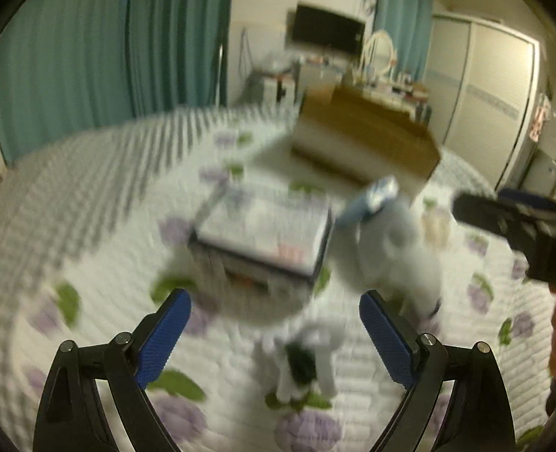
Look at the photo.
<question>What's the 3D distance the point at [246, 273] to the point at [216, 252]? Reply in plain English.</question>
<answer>The segment joining the point at [246, 273] and the point at [216, 252] has a length of 3 cm.</answer>
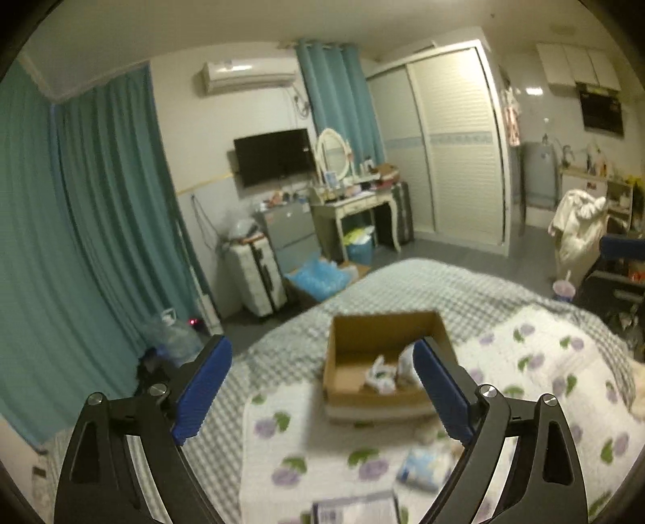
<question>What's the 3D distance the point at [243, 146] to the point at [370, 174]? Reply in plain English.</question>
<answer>The segment joining the point at [243, 146] and the point at [370, 174] has a length of 122 cm.</answer>
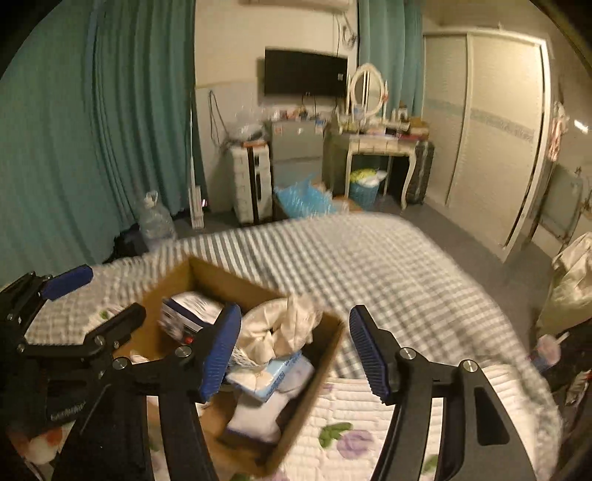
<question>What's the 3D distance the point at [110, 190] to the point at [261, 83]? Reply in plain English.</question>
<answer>The segment joining the point at [110, 190] and the point at [261, 83] has a length of 153 cm.</answer>
